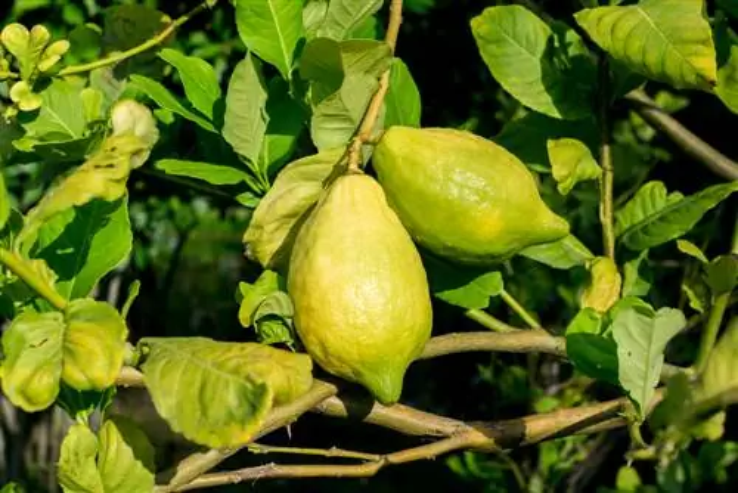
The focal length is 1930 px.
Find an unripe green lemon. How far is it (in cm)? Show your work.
Pixel: (359, 290)
Endpoints: (341, 177), (383, 402)
Size in the image = √((383 − 341)² + (402 − 177)²) = 229 px
Physical size ≈ 12.9 cm
Distance from the camera = focal length × physical size / size in the image = 1930 × 12.9 / 229 = 108.7 cm
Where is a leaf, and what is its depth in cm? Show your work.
Pixel: (220, 385)
Endpoints: (146, 384), (309, 387)
Size in the image = √((309 − 146)² + (387 − 384)²) = 163 px
Physical size ≈ 8.7 cm
Distance from the camera = focal length × physical size / size in the image = 1930 × 8.7 / 163 = 103.0 cm
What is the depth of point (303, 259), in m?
1.106
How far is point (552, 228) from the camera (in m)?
1.199
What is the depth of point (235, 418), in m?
1.009
